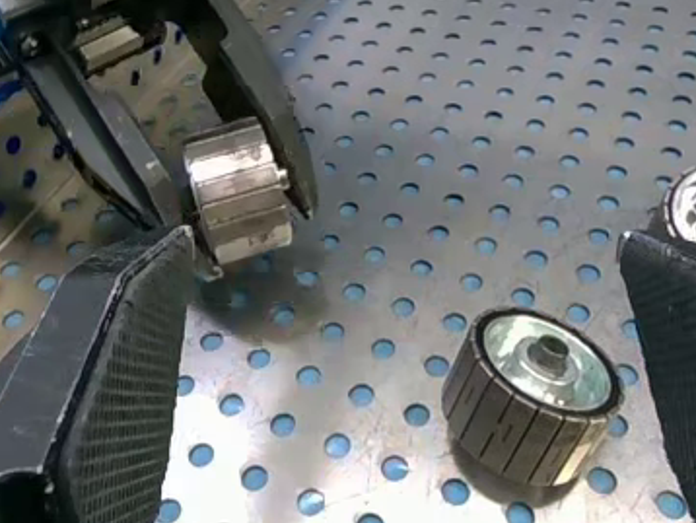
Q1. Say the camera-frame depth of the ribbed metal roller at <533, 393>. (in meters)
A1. Roughly 0.159 m from the viewpoint.

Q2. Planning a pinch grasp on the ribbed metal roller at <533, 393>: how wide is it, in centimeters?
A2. Approximately 3.4 cm.

